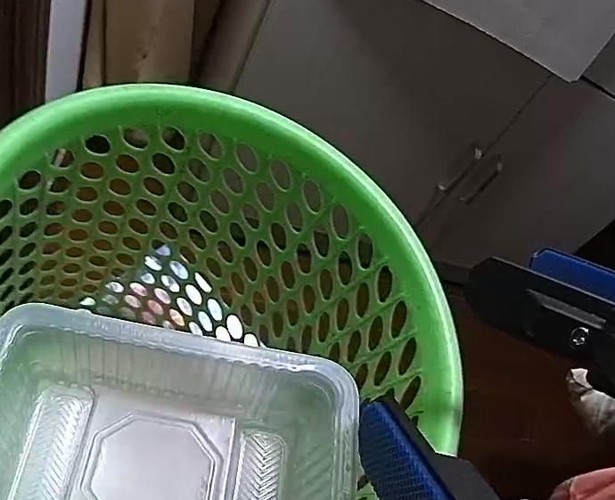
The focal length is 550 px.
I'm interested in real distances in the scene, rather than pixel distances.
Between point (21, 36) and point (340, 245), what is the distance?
0.836ft

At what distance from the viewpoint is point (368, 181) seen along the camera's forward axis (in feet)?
1.076

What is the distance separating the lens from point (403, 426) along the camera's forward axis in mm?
104

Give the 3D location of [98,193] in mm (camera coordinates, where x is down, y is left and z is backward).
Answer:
(-34, 123, -307)

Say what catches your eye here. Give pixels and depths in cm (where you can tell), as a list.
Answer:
- basket [418, 289]: 31.4 cm
- clear tray [151, 449]

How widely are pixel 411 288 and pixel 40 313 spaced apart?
9.28 inches

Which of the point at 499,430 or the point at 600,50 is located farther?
the point at 499,430

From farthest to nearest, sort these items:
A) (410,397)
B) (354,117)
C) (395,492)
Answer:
(354,117), (410,397), (395,492)

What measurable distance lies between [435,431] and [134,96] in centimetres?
23.3

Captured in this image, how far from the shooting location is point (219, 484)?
11.8 centimetres

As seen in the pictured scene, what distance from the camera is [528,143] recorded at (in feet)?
2.346

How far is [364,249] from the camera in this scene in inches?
13.40

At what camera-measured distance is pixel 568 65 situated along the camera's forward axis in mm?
563

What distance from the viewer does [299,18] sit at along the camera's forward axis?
54.3 cm

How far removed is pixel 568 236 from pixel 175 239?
2.559 feet

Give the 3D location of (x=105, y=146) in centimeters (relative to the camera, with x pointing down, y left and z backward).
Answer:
(-5.8, 11.0, -28.5)

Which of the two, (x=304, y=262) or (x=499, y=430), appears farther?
(x=499, y=430)

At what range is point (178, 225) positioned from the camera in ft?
1.191
